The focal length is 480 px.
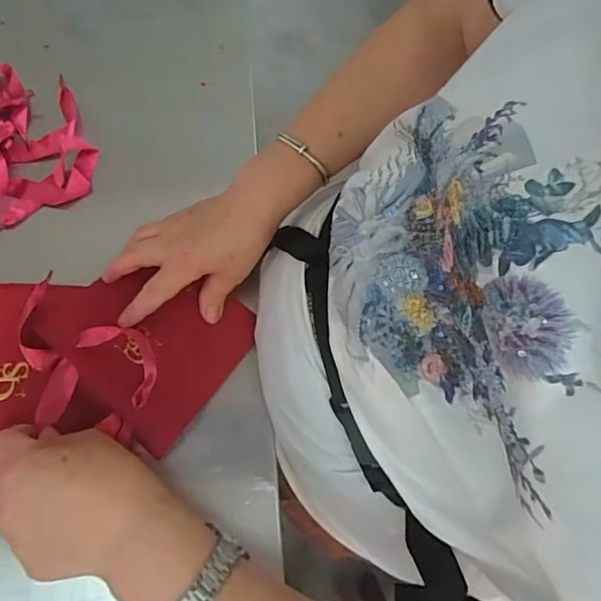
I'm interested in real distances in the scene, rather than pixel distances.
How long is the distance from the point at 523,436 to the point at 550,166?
3.88 inches

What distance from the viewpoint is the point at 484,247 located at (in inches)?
8.21

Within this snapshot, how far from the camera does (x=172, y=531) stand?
0.270 m

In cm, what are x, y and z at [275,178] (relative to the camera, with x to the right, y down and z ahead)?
(-2.0, -9.6, 35.8)

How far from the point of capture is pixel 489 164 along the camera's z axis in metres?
0.207

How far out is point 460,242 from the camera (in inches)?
8.92

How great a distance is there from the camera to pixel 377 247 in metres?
0.289

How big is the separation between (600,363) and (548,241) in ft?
0.141

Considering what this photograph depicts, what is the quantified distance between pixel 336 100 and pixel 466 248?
0.637ft

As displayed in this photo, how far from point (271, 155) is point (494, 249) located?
207mm

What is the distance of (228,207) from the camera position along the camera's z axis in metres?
0.367

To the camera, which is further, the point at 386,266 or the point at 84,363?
the point at 84,363

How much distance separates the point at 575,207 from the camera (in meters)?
0.190

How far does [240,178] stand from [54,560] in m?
0.274

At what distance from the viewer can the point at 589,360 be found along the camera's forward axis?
7.31 inches

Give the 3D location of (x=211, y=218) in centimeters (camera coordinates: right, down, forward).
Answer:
(-7.2, -6.8, 37.1)

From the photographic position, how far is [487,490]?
0.234 meters

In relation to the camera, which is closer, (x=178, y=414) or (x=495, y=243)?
(x=495, y=243)

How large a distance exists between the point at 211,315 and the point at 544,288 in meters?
0.276

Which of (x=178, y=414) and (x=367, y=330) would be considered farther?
(x=178, y=414)

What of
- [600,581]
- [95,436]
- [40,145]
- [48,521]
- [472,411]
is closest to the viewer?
[600,581]

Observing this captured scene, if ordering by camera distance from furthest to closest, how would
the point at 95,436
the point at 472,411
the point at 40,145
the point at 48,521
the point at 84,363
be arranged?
1. the point at 40,145
2. the point at 84,363
3. the point at 95,436
4. the point at 48,521
5. the point at 472,411

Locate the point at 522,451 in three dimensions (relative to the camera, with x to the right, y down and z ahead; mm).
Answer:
(74, 49, 200)
